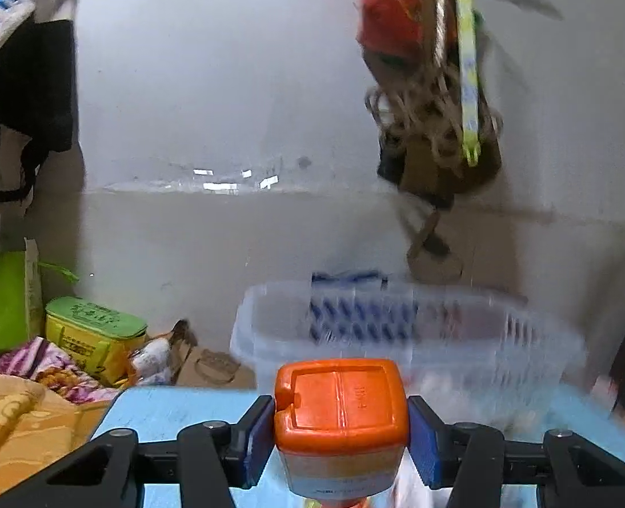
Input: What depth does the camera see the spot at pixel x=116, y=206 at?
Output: 1087 mm
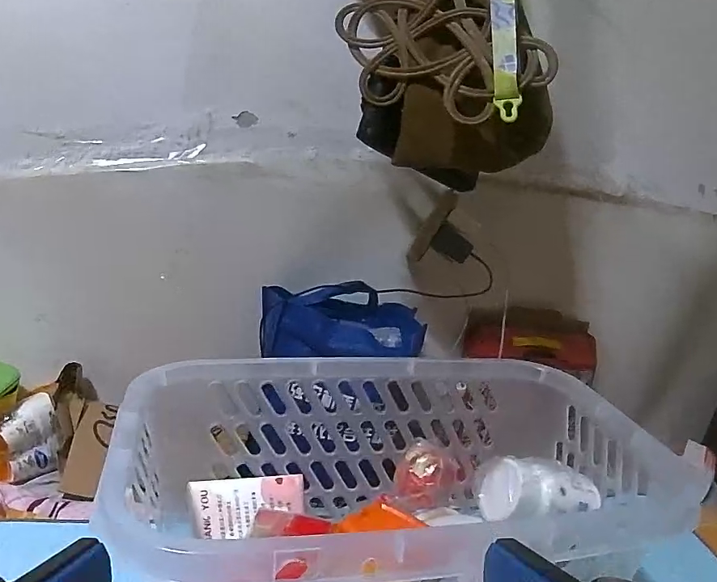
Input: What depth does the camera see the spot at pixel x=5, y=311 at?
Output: 964 mm
